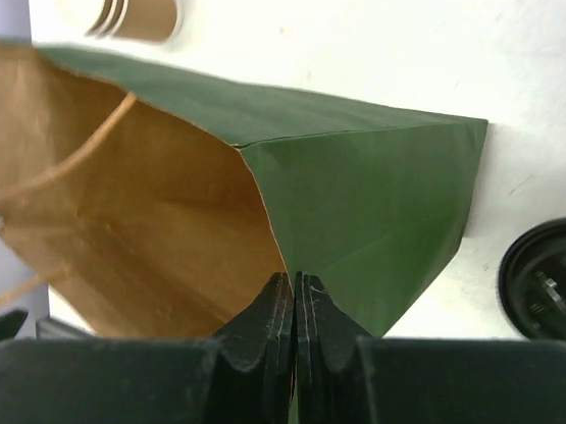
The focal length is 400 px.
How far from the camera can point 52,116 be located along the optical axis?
24.4cm

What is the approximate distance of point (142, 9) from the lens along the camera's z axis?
430 mm

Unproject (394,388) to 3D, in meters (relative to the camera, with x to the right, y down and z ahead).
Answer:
(0.009, 0.014, 0.032)

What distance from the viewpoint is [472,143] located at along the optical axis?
1.008 feet

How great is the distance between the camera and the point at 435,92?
0.349 m

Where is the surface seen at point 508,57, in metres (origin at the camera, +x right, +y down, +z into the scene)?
(0.184, -0.126, 0.316)

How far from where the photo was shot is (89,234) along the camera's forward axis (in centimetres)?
26.9

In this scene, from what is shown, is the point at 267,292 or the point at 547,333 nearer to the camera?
the point at 267,292

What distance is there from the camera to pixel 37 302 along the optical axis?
754 mm

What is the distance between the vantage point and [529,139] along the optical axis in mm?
316

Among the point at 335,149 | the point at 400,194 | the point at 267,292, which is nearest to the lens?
the point at 267,292

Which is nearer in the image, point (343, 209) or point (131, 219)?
point (343, 209)

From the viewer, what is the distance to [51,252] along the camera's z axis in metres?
0.253

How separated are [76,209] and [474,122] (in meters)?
0.303

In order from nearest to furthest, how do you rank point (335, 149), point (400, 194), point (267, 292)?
point (267, 292) < point (335, 149) < point (400, 194)

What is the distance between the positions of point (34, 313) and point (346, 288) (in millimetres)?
780

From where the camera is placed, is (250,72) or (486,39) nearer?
(486,39)

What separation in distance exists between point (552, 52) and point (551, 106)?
0.041 metres

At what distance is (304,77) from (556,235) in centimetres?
27.7

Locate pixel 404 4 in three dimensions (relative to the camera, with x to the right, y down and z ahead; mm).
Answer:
(109, -187, 352)

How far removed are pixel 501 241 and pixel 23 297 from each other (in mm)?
777

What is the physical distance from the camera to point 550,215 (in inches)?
12.45

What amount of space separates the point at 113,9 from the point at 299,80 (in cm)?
19.9
